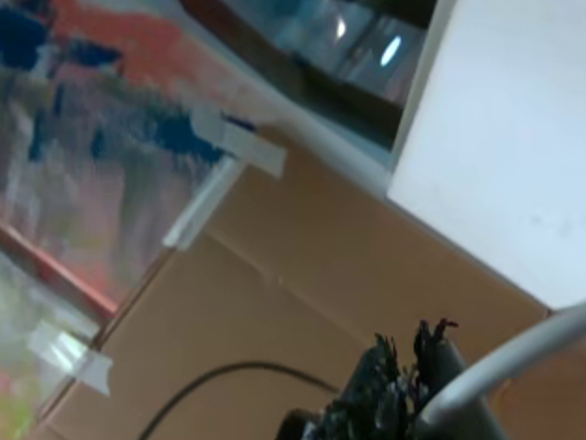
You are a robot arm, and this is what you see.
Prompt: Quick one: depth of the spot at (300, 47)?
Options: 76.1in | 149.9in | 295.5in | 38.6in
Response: 38.6in

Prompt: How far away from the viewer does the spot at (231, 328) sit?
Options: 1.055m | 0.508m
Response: 1.055m

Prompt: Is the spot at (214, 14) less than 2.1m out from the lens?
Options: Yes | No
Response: Yes

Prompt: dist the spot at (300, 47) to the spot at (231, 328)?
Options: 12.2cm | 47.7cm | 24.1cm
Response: 47.7cm

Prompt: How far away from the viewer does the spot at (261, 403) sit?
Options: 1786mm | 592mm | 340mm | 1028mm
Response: 1028mm

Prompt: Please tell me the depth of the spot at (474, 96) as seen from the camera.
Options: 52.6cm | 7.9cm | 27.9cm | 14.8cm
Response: 52.6cm

